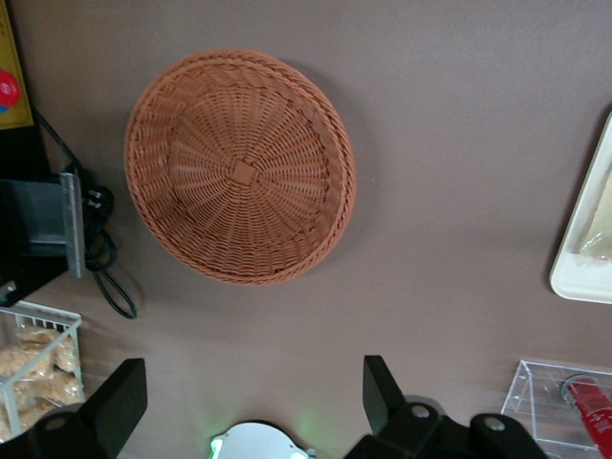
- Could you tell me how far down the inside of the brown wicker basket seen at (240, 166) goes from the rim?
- 45 mm
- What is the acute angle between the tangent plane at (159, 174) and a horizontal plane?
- 55°
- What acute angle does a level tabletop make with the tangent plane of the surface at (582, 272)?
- 2°
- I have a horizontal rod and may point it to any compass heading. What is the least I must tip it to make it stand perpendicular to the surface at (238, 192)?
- 89°
